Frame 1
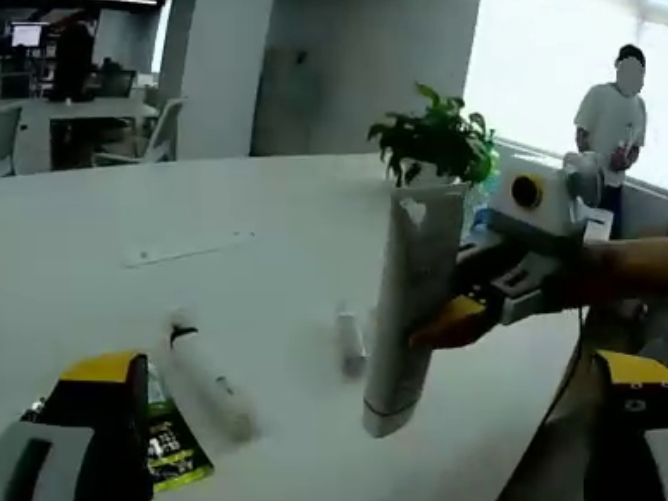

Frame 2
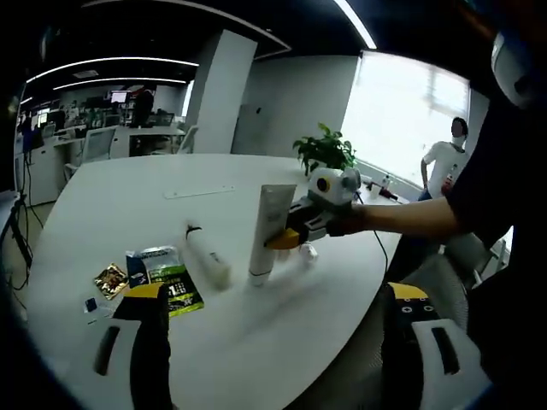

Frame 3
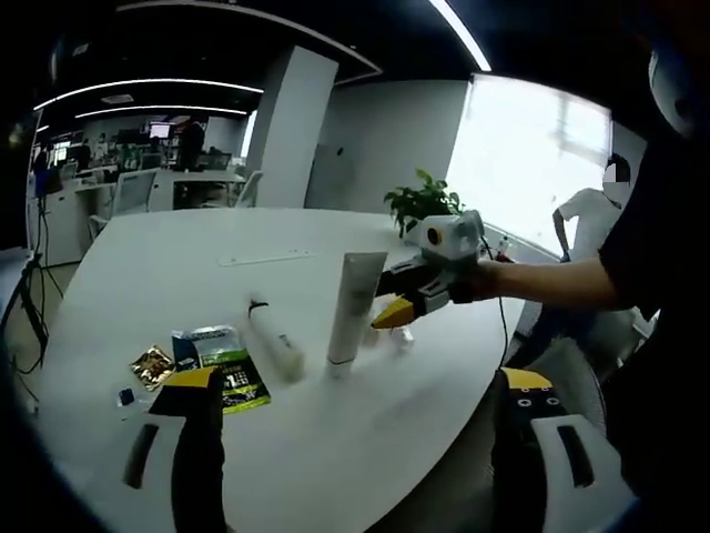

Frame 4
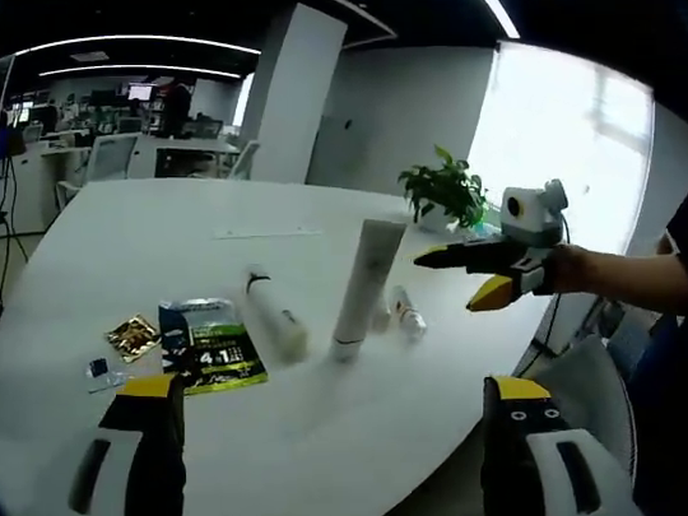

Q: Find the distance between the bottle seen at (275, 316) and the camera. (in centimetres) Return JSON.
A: {"answer_cm": 32.7}
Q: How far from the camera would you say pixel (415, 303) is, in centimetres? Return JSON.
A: {"answer_cm": 52.4}
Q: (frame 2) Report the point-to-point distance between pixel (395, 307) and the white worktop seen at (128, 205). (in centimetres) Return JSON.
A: {"answer_cm": 59.2}
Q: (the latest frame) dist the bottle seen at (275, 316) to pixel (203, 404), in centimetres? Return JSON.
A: {"answer_cm": 14.5}
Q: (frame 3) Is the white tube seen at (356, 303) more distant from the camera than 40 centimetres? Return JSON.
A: {"answer": false}
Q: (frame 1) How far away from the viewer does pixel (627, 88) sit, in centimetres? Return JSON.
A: {"answer_cm": 136.0}
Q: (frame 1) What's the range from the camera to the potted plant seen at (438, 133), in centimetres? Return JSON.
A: {"answer_cm": 99.2}
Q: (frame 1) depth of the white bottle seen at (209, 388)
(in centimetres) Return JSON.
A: {"answer_cm": 32.0}
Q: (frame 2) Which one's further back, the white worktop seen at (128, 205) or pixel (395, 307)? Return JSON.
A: {"answer": "white worktop seen at (128, 205)"}
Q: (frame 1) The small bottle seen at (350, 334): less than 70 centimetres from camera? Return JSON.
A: {"answer": true}
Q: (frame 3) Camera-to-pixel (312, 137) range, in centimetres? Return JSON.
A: {"answer_cm": 280.0}
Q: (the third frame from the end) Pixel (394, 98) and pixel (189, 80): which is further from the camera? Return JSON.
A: {"answer": "pixel (189, 80)"}
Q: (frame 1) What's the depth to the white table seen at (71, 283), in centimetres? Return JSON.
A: {"answer_cm": 45.1}
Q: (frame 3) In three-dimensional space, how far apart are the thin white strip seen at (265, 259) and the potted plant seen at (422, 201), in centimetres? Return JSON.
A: {"answer_cm": 73.9}
